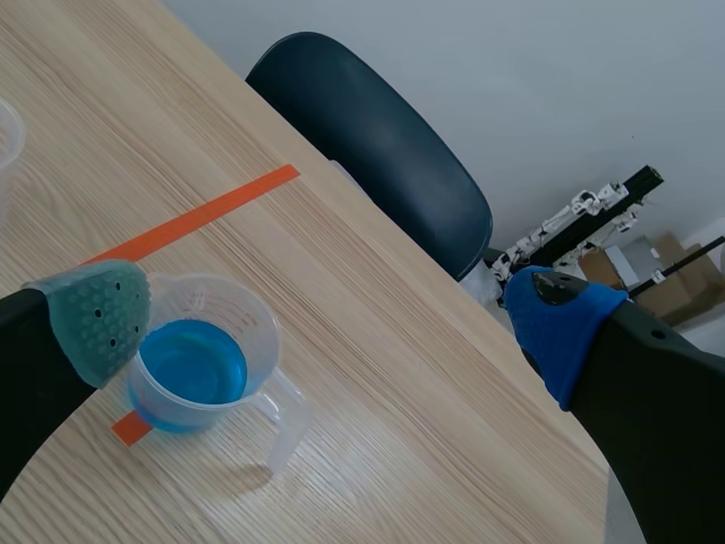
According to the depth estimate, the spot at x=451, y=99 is 132.0 centimeters from the camera.
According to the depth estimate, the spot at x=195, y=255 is 40.7 centimeters from the camera.
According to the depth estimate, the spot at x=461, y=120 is 138.6 centimeters from the camera.
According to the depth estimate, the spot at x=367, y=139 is 64.1 centimeters from the camera.
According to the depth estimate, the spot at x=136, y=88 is 48.1 centimeters from the camera.
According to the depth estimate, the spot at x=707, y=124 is 153.3 centimeters from the camera.
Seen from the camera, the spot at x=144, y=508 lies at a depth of 28.3 centimeters.
